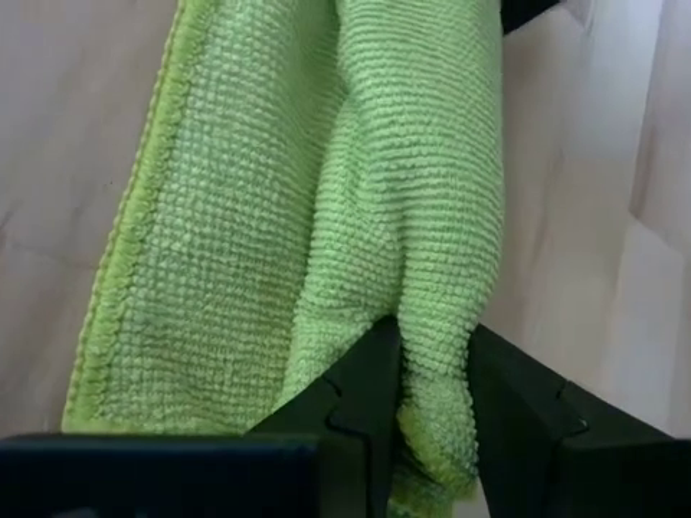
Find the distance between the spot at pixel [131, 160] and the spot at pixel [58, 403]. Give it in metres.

It's about 0.044m.

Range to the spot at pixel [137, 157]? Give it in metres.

Estimated at 0.090m.

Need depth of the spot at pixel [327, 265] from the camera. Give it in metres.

I'd say 0.095m.

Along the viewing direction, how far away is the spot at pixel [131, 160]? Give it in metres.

The depth is 0.091m.

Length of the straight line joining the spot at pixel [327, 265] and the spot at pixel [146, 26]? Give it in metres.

Somewhere around 0.058m.

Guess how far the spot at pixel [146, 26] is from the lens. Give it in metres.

Depth: 0.094m.

